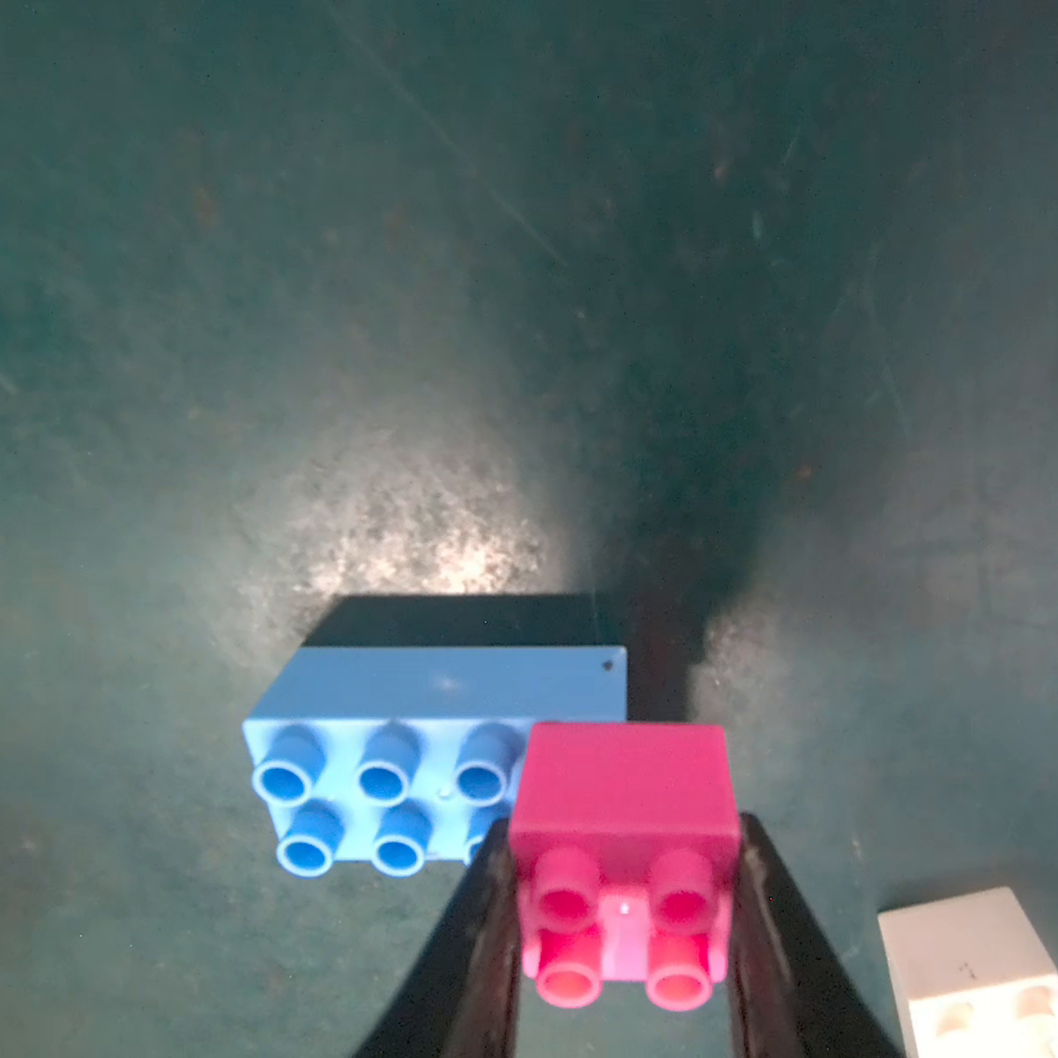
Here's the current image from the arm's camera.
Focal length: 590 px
the light blue brick at (381, 733) depth: 10.0 centimetres
the small pink plastic brick at (622, 828) width across: 3.0 centimetres
depth at the small pink plastic brick at (622, 828): 8.0 centimetres
